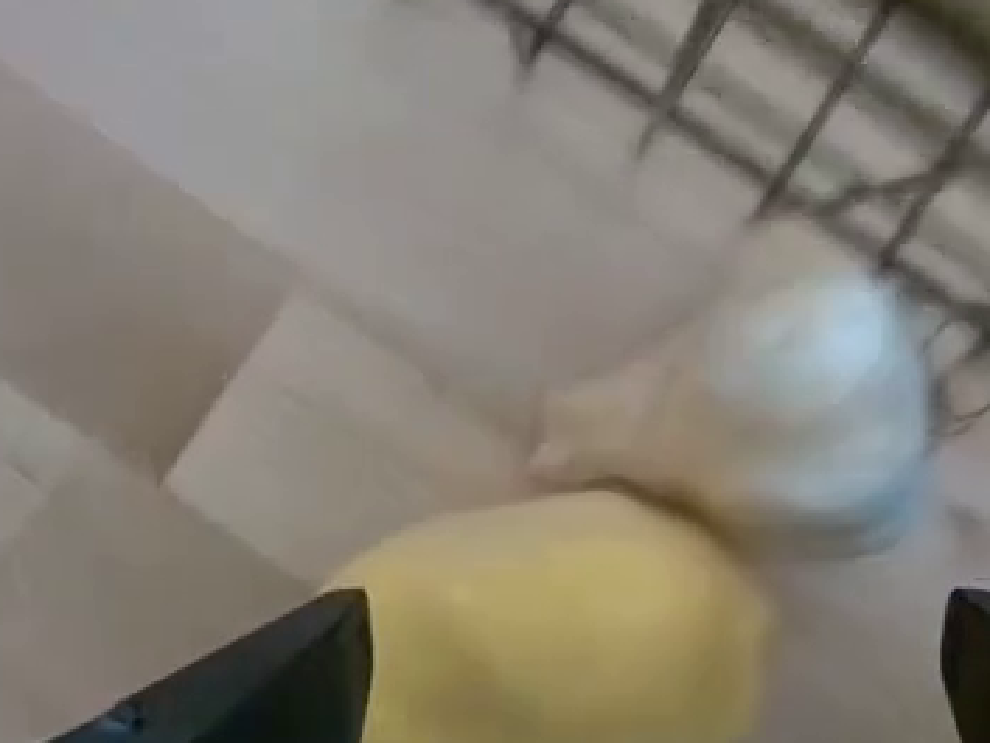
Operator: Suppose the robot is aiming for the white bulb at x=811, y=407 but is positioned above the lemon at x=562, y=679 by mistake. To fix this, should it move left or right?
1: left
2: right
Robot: 2: right
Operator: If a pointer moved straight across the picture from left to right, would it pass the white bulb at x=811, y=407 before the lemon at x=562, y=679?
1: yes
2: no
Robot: 2: no
